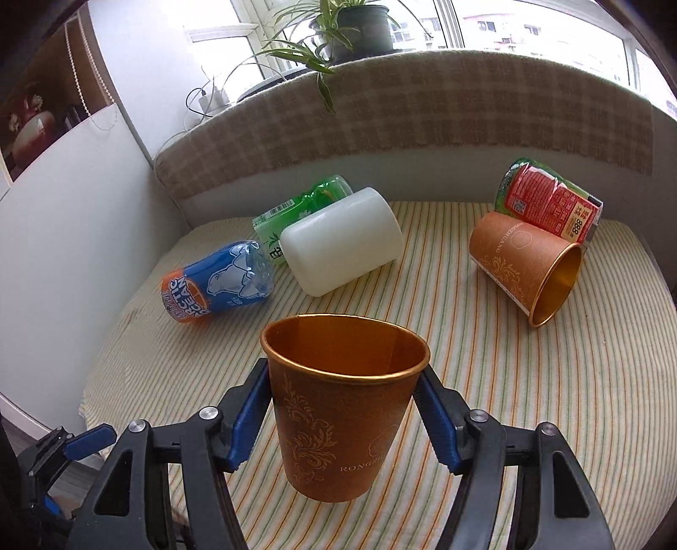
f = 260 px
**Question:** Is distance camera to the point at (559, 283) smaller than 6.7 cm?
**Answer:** No.

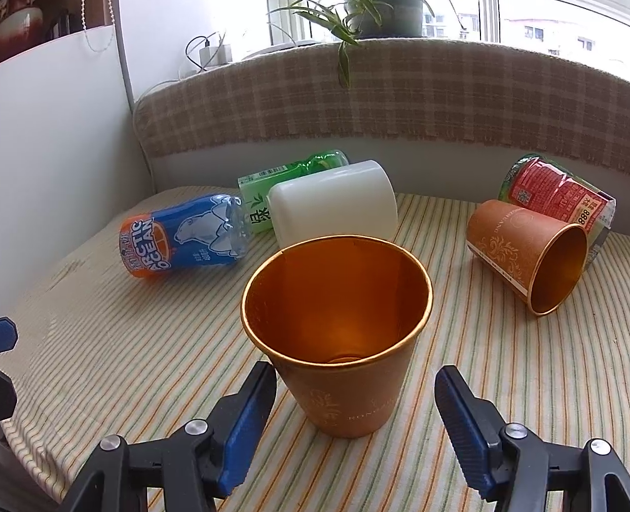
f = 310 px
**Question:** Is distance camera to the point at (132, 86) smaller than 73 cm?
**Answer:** Yes.

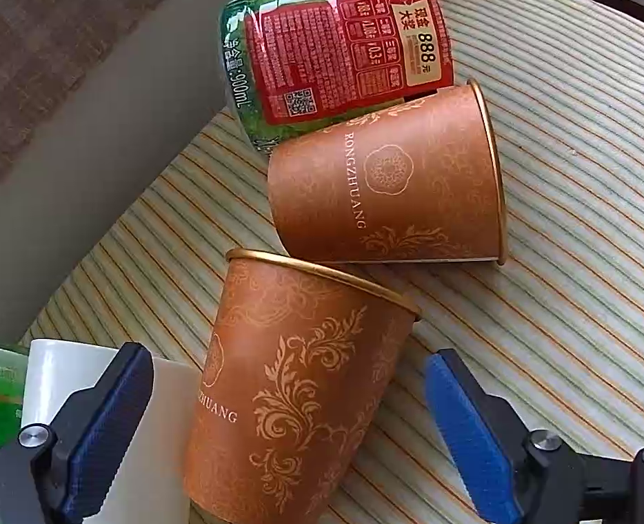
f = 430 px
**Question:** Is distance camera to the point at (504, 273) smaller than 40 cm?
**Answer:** Yes.

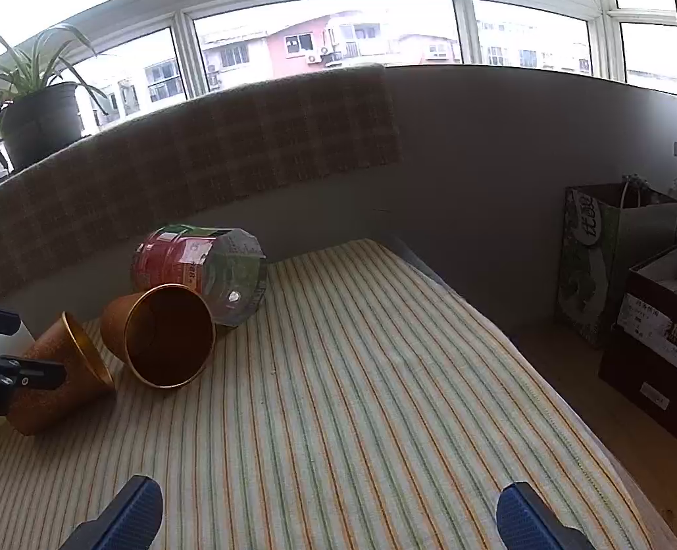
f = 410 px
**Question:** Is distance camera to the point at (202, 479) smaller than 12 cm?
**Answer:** No.

